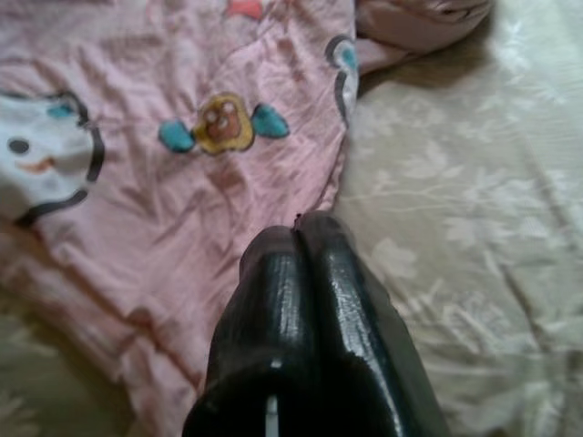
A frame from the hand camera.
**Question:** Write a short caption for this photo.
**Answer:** Gripper above pink cartoon-print fabric

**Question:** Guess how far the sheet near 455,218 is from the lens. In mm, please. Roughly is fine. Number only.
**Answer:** 362

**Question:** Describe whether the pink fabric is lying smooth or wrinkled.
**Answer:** Wrinkled

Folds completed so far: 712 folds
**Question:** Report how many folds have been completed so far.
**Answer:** 712 folds have been completed so far.

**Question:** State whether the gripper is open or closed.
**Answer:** Closed

